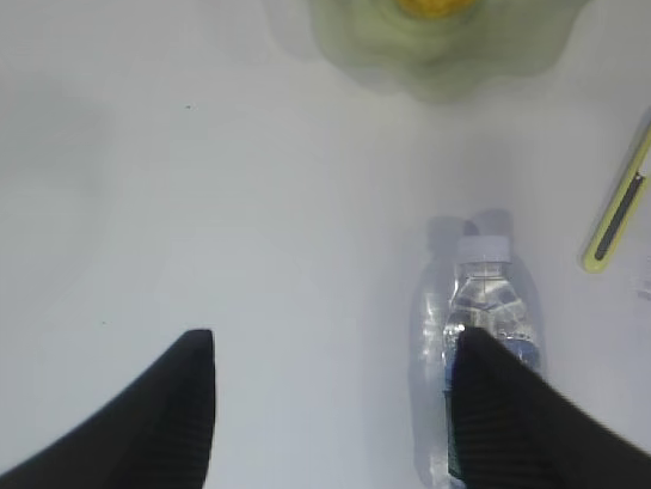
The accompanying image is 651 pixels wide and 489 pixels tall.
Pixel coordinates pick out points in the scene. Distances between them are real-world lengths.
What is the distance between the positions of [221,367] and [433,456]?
156mm

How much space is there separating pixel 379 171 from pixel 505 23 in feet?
0.470

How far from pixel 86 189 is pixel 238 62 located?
5.56 inches

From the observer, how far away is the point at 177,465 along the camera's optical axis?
3.76 inches

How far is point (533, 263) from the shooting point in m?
0.418

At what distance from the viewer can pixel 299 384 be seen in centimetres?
41.1

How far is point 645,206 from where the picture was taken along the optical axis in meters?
0.421

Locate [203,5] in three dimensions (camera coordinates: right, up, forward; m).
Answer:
(-0.089, 0.175, 0.425)

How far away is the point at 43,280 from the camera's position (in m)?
0.414

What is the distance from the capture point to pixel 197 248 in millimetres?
416

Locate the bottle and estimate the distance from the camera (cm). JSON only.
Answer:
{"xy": [484, 309], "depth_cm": 37.7}

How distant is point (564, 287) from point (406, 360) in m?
0.122

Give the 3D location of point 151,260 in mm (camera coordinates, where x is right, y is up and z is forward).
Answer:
(-123, -11, 415)

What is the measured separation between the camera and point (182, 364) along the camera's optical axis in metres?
0.101

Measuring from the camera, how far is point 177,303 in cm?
41.3
